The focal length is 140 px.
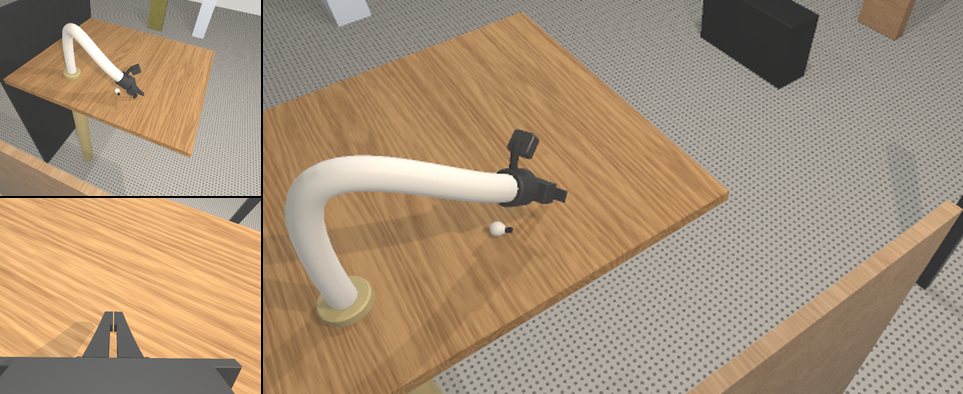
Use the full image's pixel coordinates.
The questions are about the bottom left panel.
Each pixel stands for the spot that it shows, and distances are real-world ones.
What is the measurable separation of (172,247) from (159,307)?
11.1 cm

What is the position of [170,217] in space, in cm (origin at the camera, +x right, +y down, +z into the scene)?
(7.2, -14.6, 26.9)

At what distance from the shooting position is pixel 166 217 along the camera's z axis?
0.878 ft

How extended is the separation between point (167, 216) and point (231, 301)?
181mm

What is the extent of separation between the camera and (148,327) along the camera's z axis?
17.1 centimetres

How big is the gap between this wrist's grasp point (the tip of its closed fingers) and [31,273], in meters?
0.134

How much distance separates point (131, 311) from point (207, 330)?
0.094 m

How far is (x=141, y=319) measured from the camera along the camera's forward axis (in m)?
0.174

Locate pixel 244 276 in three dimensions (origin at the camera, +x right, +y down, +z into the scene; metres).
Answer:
(0.168, -0.028, 0.228)

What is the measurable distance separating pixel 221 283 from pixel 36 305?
0.254 m

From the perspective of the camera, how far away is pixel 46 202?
0.805ft

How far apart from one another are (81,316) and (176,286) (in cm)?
13.4

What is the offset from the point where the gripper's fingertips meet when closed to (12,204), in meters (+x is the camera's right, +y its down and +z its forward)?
(-0.195, -0.184, 0.092)

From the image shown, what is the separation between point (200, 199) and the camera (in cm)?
207.4

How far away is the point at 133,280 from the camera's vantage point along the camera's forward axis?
7.76 inches

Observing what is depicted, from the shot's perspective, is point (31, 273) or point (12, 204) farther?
point (12, 204)

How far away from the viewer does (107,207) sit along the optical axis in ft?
0.855

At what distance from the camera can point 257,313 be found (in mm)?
202

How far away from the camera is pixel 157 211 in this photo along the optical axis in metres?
0.273

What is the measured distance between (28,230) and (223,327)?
31.5 centimetres

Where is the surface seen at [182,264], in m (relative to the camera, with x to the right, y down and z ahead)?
(0.078, -0.048, 0.223)
